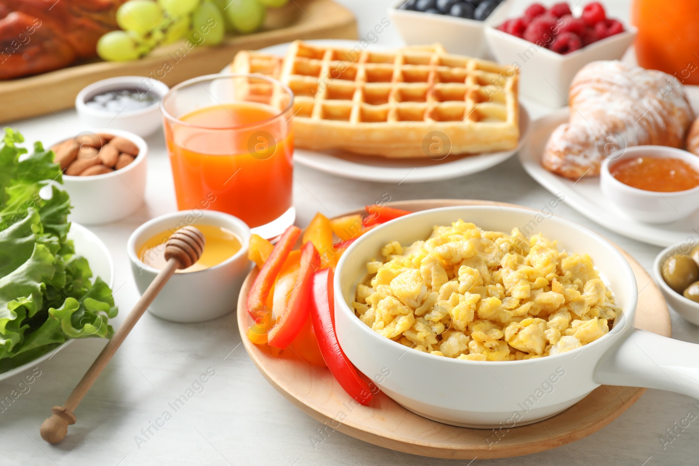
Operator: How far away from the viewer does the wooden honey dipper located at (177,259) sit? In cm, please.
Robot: 54.1 centimetres.
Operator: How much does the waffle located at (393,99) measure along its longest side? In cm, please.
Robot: 22.5 centimetres.
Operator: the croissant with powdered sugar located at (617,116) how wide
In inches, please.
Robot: 2.6 inches.
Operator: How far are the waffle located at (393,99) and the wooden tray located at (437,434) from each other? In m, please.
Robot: 0.331 metres.
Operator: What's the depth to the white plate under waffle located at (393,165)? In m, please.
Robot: 0.693 metres.
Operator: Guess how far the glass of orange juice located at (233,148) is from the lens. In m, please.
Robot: 0.600 metres.
